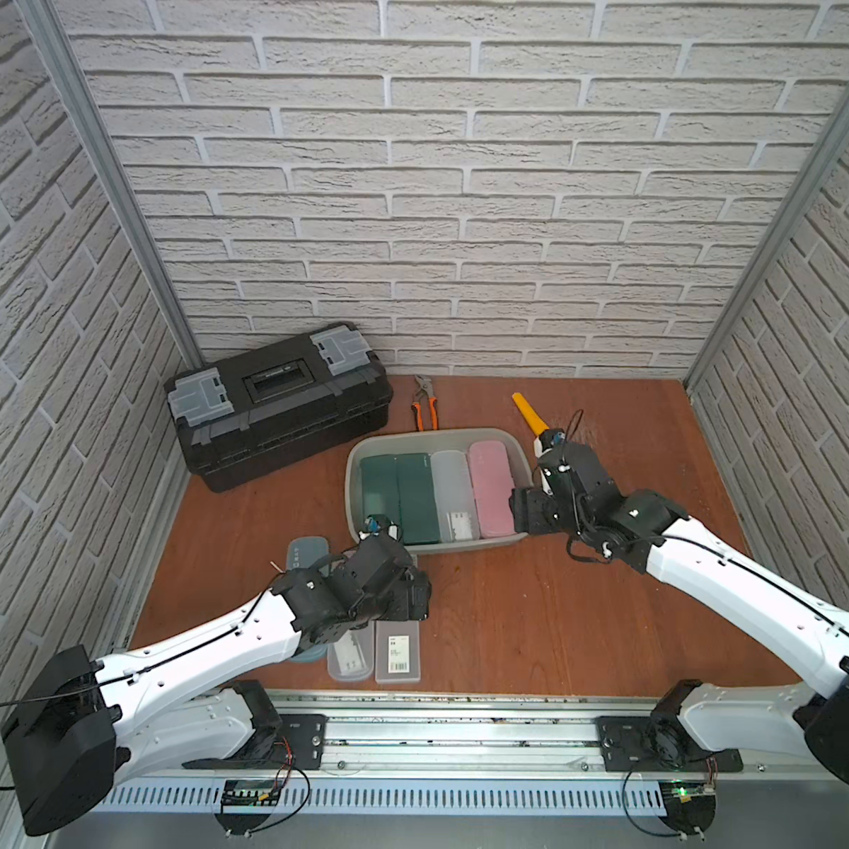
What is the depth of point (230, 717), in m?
0.613
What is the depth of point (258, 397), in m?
0.956
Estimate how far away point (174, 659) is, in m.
0.466
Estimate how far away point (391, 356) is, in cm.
122.6
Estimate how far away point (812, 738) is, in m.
0.454
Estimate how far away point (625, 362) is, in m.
1.239
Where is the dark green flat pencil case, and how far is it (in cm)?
(417, 511), 97.9 cm
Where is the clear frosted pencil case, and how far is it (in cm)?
(453, 509), 99.9 cm
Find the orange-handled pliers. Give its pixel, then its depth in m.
(424, 393), 1.199 m
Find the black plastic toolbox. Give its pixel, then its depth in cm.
(244, 421), 93.0 cm
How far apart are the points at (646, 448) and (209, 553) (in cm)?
91.7
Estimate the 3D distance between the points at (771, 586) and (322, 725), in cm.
63.0
